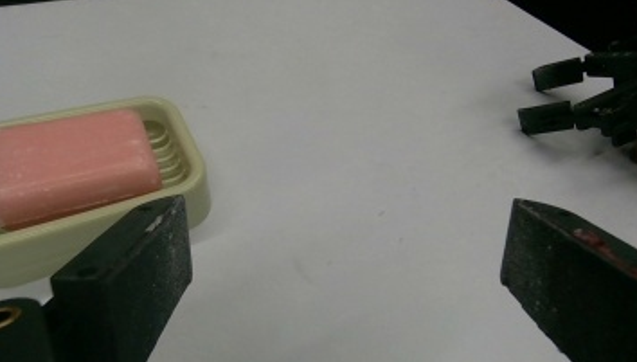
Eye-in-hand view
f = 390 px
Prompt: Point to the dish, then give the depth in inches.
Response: (35, 249), 7.0in

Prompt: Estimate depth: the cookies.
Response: No cookies in view, so I can't say.

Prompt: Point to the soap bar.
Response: (62, 166)

